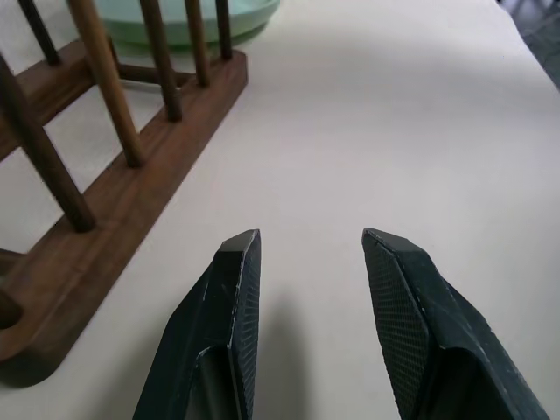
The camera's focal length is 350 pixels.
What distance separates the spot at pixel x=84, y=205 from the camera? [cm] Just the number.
13.1

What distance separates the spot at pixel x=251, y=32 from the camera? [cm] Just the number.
30.8

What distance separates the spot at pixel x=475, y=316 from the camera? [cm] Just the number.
6.5

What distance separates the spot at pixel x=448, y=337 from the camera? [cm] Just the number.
6.1

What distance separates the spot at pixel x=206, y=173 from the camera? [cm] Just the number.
18.4

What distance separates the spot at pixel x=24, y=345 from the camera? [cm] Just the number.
10.2

